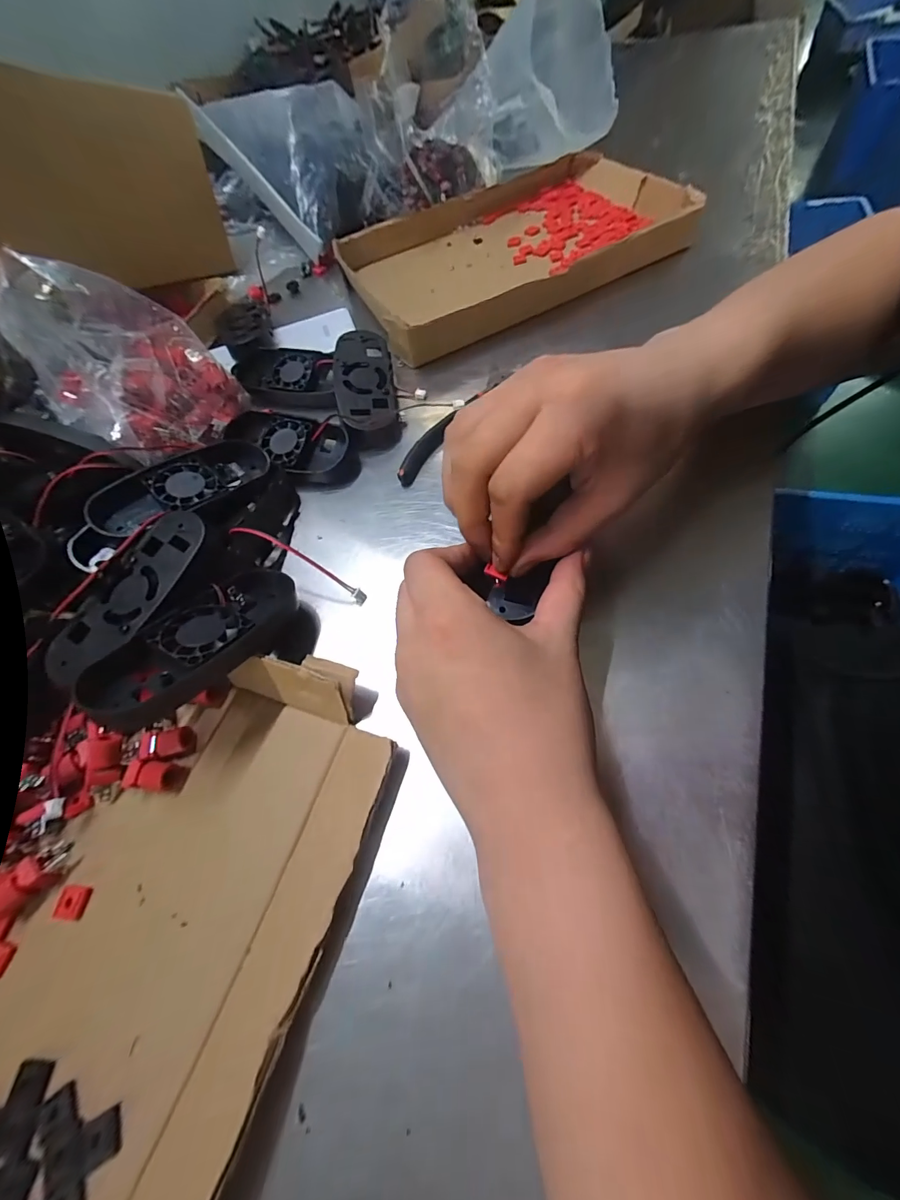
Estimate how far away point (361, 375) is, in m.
0.340
